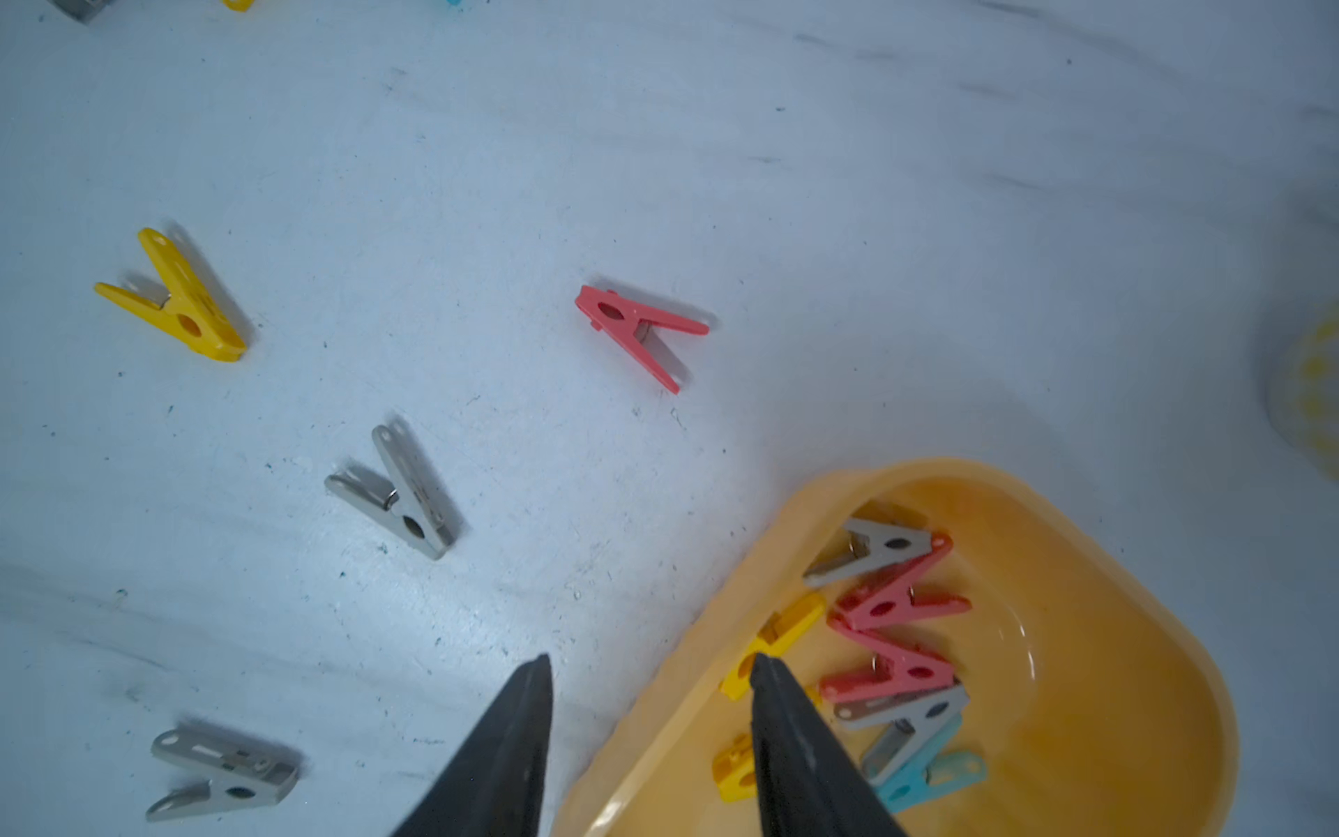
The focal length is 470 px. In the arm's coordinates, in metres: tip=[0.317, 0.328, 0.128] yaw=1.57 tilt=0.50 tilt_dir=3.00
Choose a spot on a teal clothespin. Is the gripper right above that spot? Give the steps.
Teal clothespin: pixel (936, 774)
Where the gripper would land: (638, 550)
Error right in the image ≈ 0.132 m
Error up in the image ≈ -0.092 m
Image right, in the arm's axes = (cos(yaw), sin(yaw)) = (cos(1.57), sin(1.57)) = (0.001, 1.000)
Image up, in the arm's axes = (-sin(yaw), cos(yaw)) = (-1.000, 0.001)
Move = error right · image right + error up · image up = 0.132 · (0.001, 1.000) + (-0.092) · (-1.000, 0.001) = (0.092, 0.132) m
Target = tip + move = (0.317, 0.328) + (0.092, 0.132) = (0.409, 0.460) m
Distance to move = √(0.092² + 0.132²) = 0.161 m
Lined up (within 0.02 m)? 0.161 ≥ 0.02, so no
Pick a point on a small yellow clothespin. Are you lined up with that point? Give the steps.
Small yellow clothespin: pixel (788, 623)
Where the gripper would land: (638, 550)
Error right in the image ≈ 0.063 m
Error up in the image ≈ -0.026 m
Image right, in the arm's axes = (cos(yaw), sin(yaw)) = (cos(1.57), sin(1.57)) = (0.001, 1.000)
Image up, in the arm's axes = (-sin(yaw), cos(yaw)) = (-1.000, 0.001)
Move = error right · image right + error up · image up = 0.063 · (0.001, 1.000) + (-0.026) · (-1.000, 0.001) = (0.026, 0.063) m
Target = tip + move = (0.317, 0.328) + (0.026, 0.063) = (0.343, 0.391) m
Distance to move = √(0.026² + 0.063²) = 0.068 m
Lined up (within 0.02 m)? 0.068 ≥ 0.02, so no
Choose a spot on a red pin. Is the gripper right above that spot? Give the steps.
Red pin: pixel (621, 318)
Where the gripper would land: (638, 550)
Error right in the image ≈ -0.008 m
Error up in the image ≈ 0.093 m
Image right, in the arm's axes = (cos(yaw), sin(yaw)) = (cos(1.57), sin(1.57)) = (0.001, 1.000)
Image up, in the arm's axes = (-sin(yaw), cos(yaw)) = (-1.000, 0.001)
Move = error right · image right + error up · image up = -0.008 · (0.001, 1.000) + 0.093 · (-1.000, 0.001) = (-0.093, -0.008) m
Target = tip + move = (0.317, 0.328) + (-0.093, -0.008) = (0.224, 0.320) m
Distance to move = √((-0.093)² + (-0.008)²) = 0.093 m
Lined up (within 0.02 m)? 0.093 ≥ 0.02, so no
